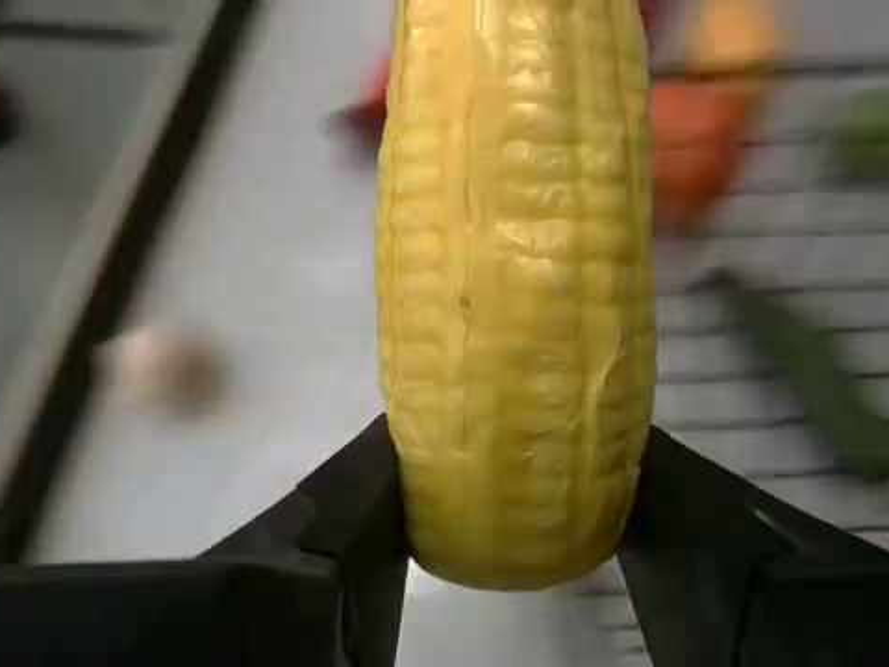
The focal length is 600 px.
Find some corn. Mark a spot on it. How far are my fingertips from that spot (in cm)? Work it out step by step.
Where the fingertips would meet: at (509, 444), depth: about 11.0 cm
Corn: at (515, 278), depth: about 7.6 cm
Forward = object depth - fingertip depth = 7.6 - 11.0 = -3.4 cm
Right of the fingertips: about -0.2 cm
Down from the fingertips: about -2.7 cm
Total distance = sqrt(forward^2 + right^2 + down^2) = sqrt((-3.4)^2 + (-0.2)^2 + (-2.7)^2) = 4.3 cm
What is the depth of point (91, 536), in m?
0.285
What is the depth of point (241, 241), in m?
0.353
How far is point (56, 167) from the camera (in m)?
1.436
